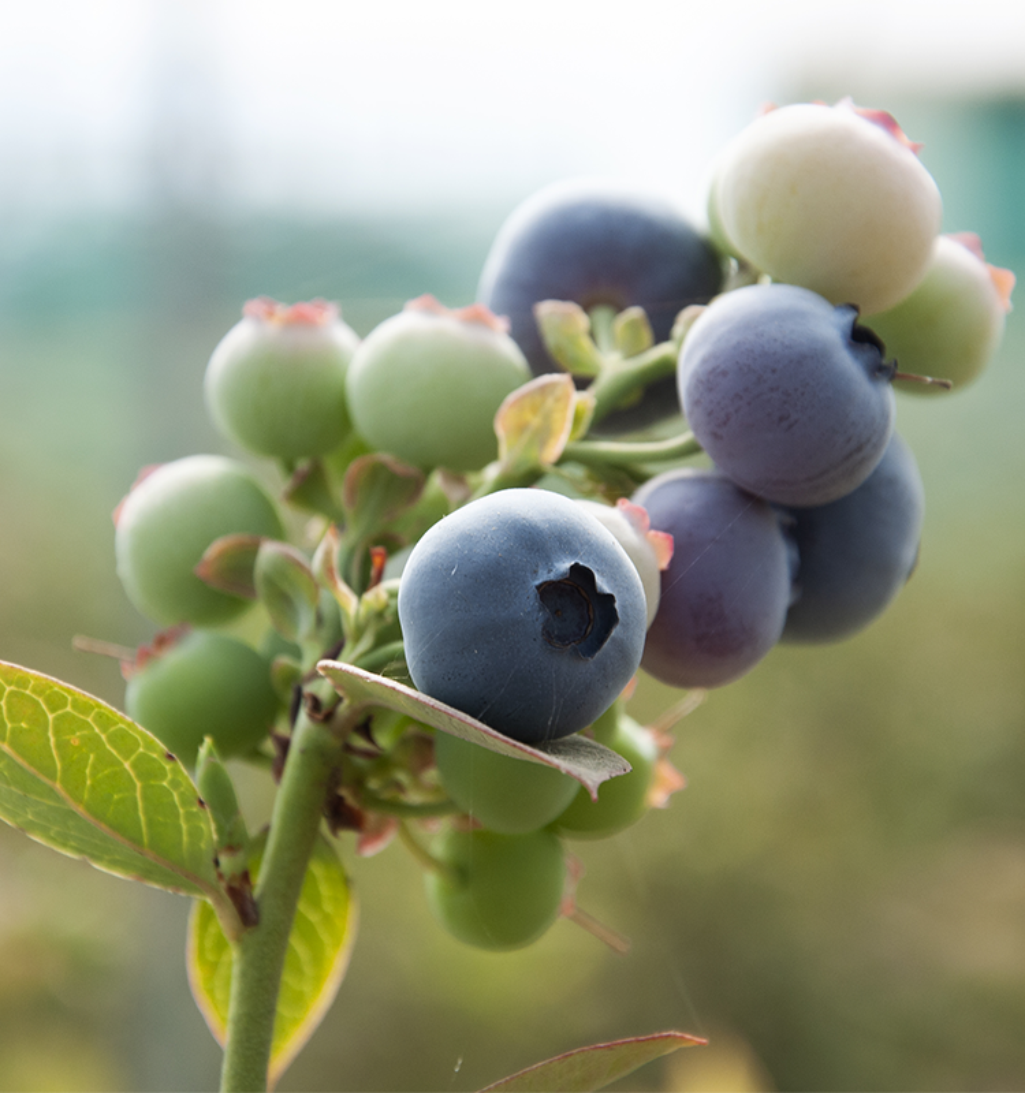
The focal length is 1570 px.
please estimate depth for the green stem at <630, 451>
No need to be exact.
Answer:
about 11 centimetres
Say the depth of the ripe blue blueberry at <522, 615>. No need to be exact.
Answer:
about 9 centimetres
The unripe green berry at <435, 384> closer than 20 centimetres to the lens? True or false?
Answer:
true
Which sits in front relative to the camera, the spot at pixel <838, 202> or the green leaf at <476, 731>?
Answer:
the green leaf at <476, 731>
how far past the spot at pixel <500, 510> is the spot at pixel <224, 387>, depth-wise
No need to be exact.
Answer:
about 3 centimetres
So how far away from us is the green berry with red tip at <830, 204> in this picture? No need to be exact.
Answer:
about 11 centimetres
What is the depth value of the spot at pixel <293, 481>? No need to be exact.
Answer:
about 12 centimetres
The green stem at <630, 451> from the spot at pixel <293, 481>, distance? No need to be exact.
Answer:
about 3 centimetres
